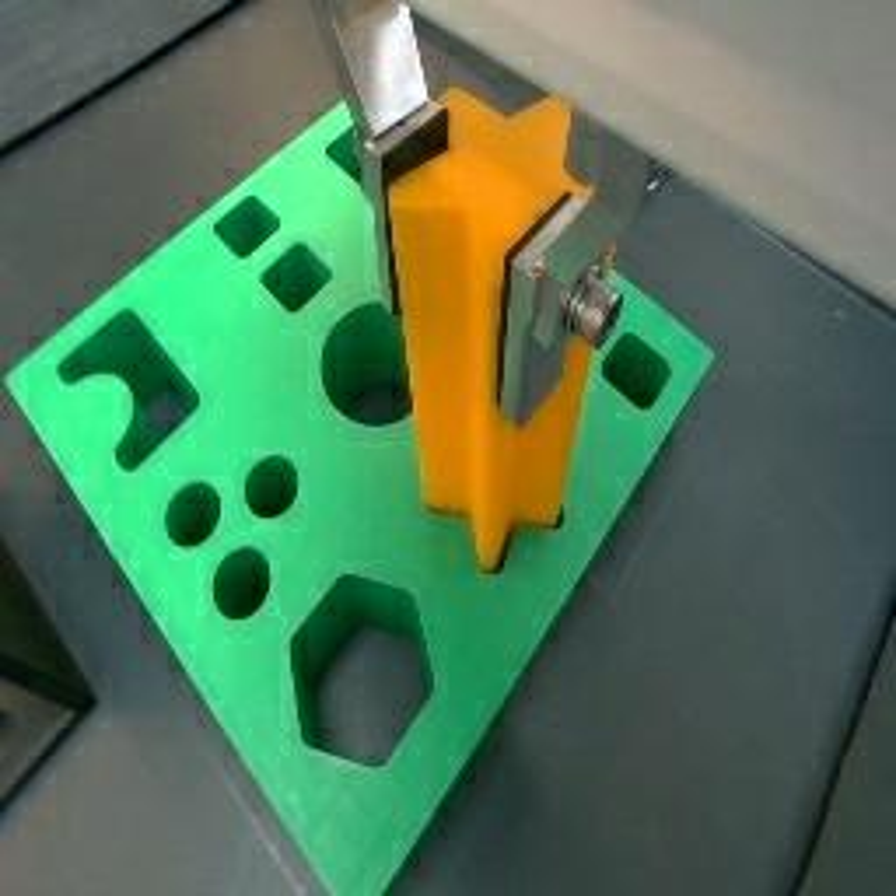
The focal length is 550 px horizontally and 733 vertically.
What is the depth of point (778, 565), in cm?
26.9
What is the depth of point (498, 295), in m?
0.13
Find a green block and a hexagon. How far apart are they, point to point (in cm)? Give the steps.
Green block: pixel (201, 411), depth ≈ 24.0 cm
Hexagon: pixel (362, 673), depth ≈ 24.7 cm
Difference across the image ≈ 11.3 cm
Depth difference = 24.7 - 24.0 = 0.7 cm
Straight-line distance = sqrt(difference across the image^2 + depth difference^2) = sqrt(11.3^2 + 0.7^2) = 11.3 cm
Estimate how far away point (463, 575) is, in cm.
21.4
